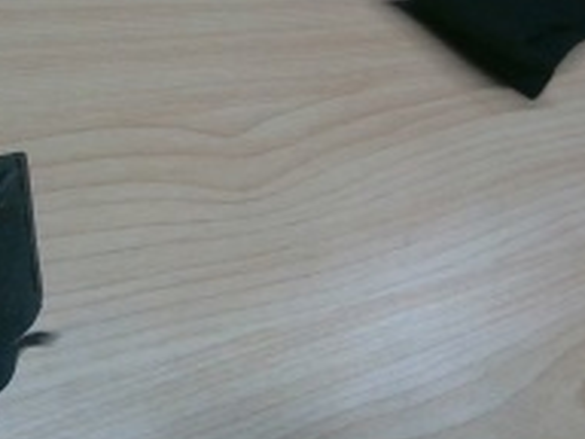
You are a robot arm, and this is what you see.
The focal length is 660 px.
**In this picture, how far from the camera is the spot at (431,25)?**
The camera sees the spot at (431,25) at a depth of 11.5 in.

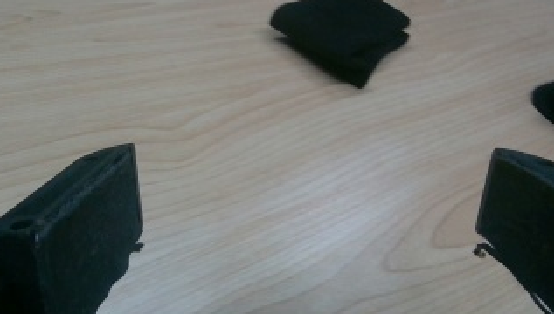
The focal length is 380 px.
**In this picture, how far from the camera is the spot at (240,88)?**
The camera sees the spot at (240,88) at a depth of 9.5 in.

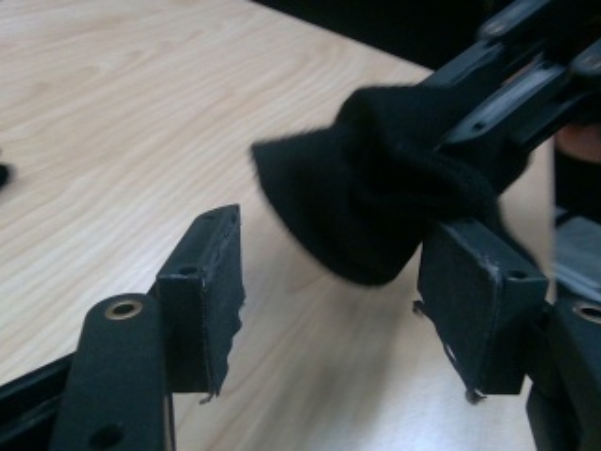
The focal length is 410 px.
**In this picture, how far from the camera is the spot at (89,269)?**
The camera sees the spot at (89,269) at a depth of 7.0 in.

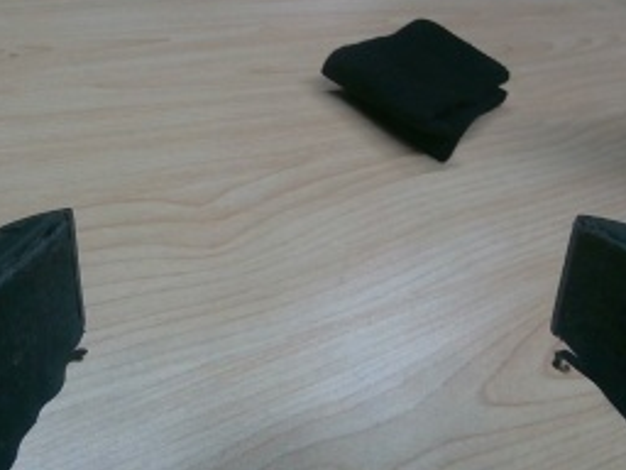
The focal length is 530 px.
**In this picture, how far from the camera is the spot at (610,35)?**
The camera sees the spot at (610,35) at a depth of 18.6 in.

